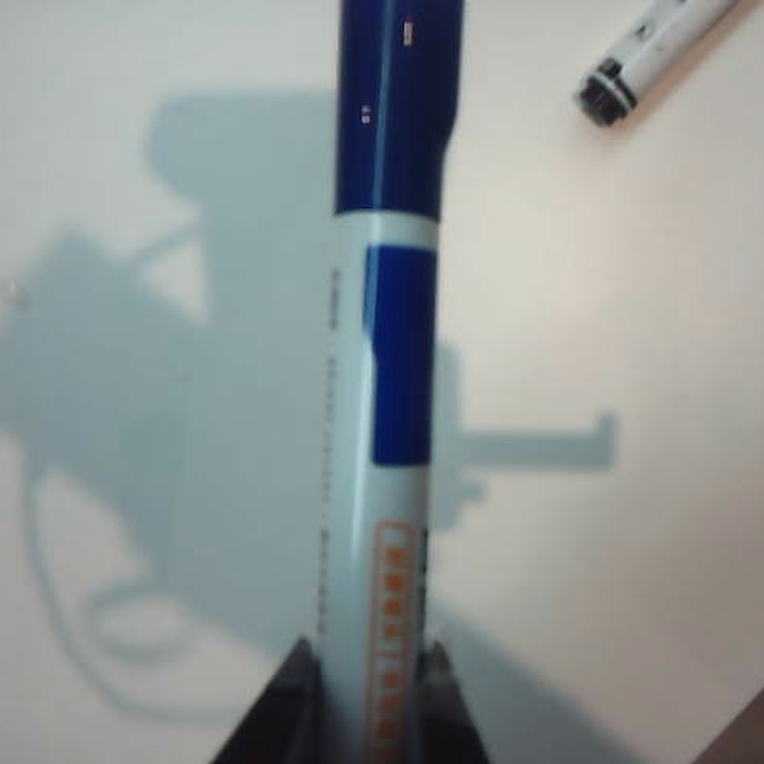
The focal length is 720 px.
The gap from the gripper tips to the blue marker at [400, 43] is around 3.0 in.
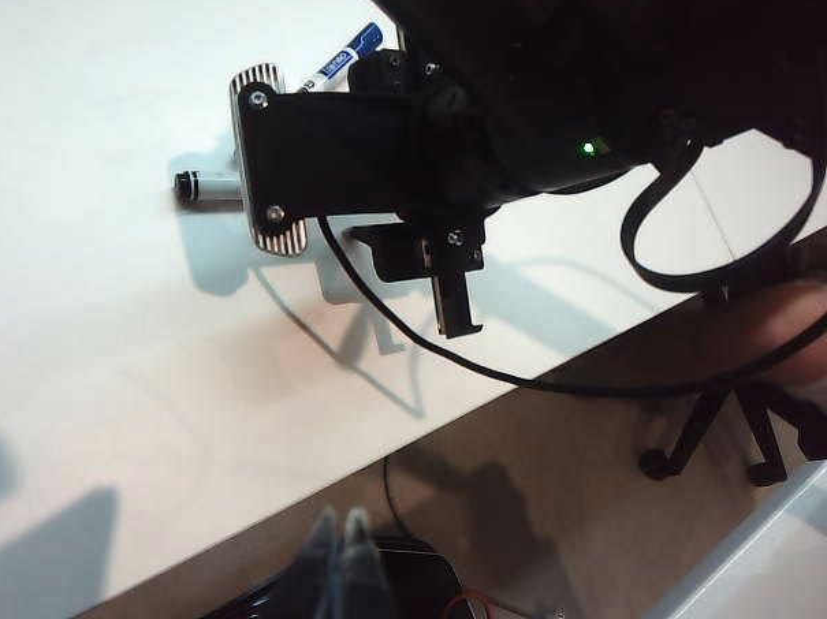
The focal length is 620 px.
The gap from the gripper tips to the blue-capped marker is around 13.3 in.
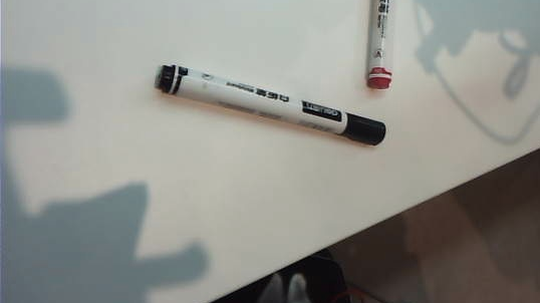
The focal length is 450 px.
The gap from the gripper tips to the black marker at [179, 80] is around 6.7 in.
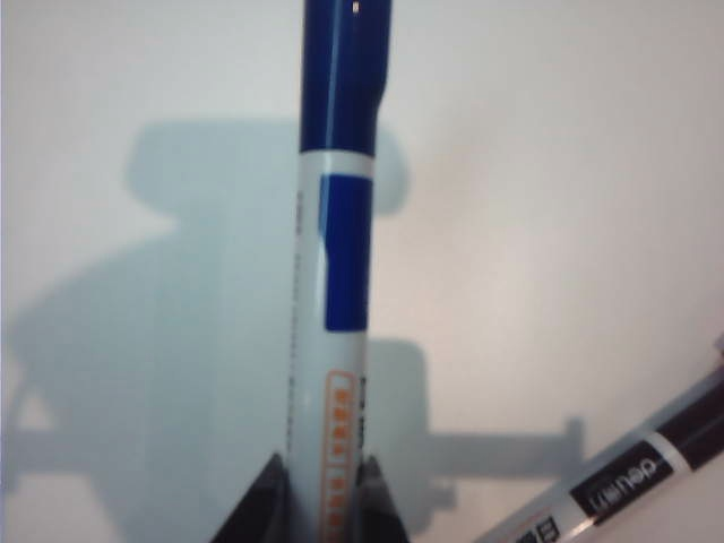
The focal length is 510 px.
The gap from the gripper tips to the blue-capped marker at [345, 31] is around 3.0 in.
